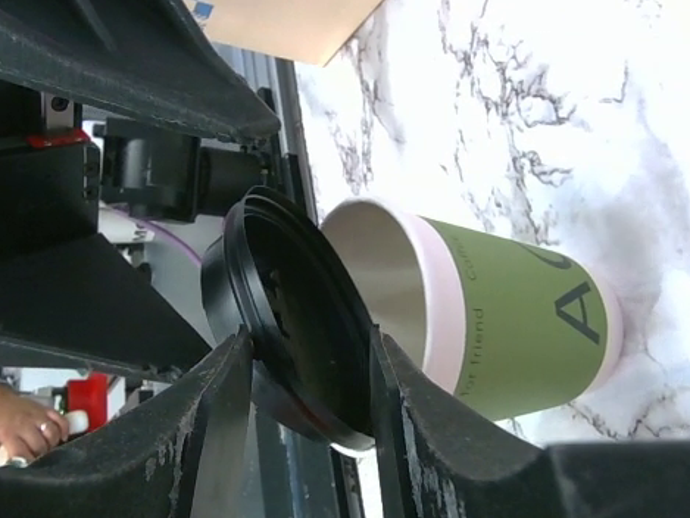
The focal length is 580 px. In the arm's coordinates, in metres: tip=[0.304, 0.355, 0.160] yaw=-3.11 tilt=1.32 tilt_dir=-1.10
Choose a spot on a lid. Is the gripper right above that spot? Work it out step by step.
Lid: pixel (265, 249)
Spot straight below the gripper: (474, 352)
Error right in the image ≈ -0.030 m
Error up in the image ≈ 0.032 m
Image right, in the arm's axes = (cos(yaw), sin(yaw)) = (cos(-3.11), sin(-3.11)) = (-1.000, -0.032)
Image up, in the arm's axes = (-sin(yaw), cos(yaw)) = (0.032, -1.000)
Move = error right × image right + error up × image up = -0.030 × (-1.000, -0.032) + 0.032 × (0.032, -1.000) = (0.031, -0.031) m
Goal = tip + move = (0.304, 0.355) + (0.031, -0.031) = (0.335, 0.324) m
Length of the move = √(0.031² + (-0.031)²) = 0.044 m
Lined up (within 0.02 m)? 0.044 ≥ 0.02, so no
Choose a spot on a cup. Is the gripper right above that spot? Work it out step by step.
Cup: pixel (511, 325)
Spot straight below the gripper: (474, 352)
Error right in the image ≈ 0.003 m
Error up in the image ≈ 0.008 m
Image right, in the arm's axes = (cos(yaw), sin(yaw)) = (cos(-3.11), sin(-3.11)) = (-1.000, -0.032)
Image up, in the arm's axes = (-sin(yaw), cos(yaw)) = (0.032, -1.000)
Move = error right × image right + error up × image up = 0.003 × (-1.000, -0.032) + 0.008 × (0.032, -1.000) = (-0.003, -0.008) m
Goal = tip + move = (0.304, 0.355) + (-0.003, -0.008) = (0.301, 0.347) m
Length of the move = √((-0.003)² + (-0.008)²) = 0.009 m
Lined up (within 0.02 m)? 0.009 < 0.02, so yes
